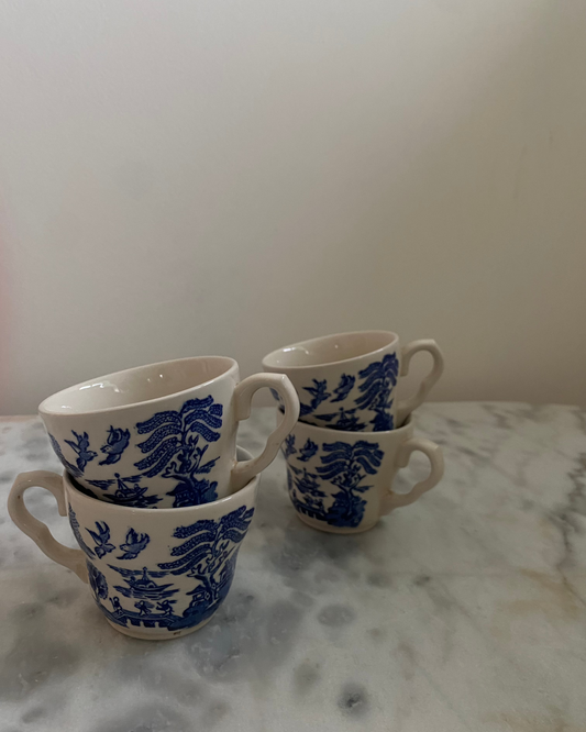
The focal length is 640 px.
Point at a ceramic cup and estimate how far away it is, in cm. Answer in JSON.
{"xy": [164, 431], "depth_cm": 26.2}
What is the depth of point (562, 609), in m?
0.30
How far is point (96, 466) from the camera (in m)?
0.27
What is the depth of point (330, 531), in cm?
37.4
